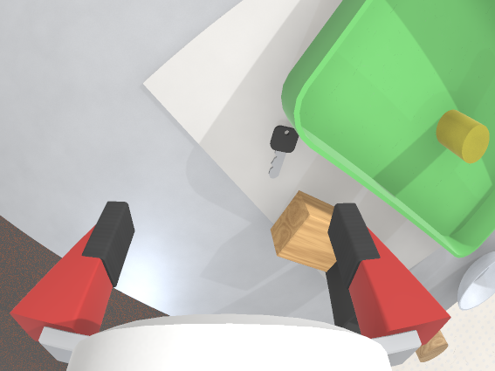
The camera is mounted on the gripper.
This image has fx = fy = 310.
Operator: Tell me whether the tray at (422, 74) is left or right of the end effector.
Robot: That's right.
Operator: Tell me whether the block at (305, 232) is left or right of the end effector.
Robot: That's right.
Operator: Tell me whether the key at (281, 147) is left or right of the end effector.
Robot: That's right.
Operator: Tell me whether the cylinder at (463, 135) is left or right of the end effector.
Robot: That's right.
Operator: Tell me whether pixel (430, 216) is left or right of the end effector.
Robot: That's right.
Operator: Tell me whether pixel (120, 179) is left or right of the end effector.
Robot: That's left.
